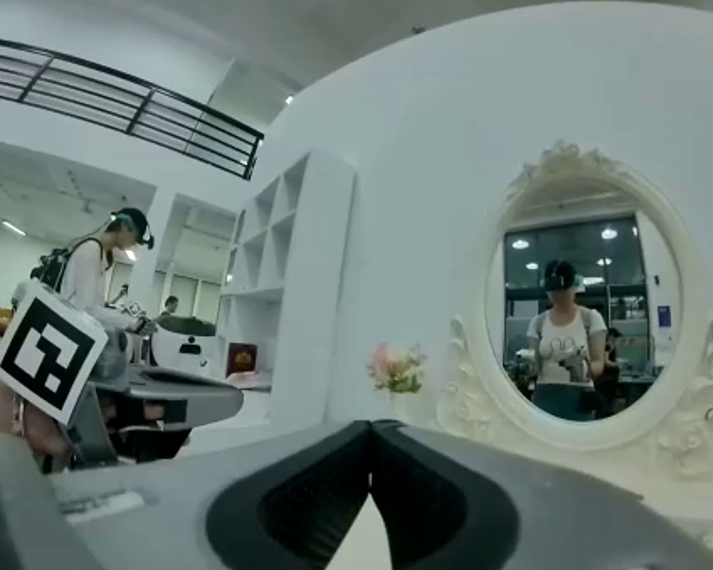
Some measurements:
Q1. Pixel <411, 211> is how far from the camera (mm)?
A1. ~923 millimetres.

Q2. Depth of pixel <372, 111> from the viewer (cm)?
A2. ~132.9 centimetres.

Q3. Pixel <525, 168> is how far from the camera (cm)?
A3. ~57.1 centimetres.

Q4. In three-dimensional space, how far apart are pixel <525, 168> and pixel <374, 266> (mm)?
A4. ~625 millimetres.

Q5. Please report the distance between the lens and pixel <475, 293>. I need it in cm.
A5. ~63.3 centimetres.

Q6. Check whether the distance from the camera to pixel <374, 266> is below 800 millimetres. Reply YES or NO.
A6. NO.

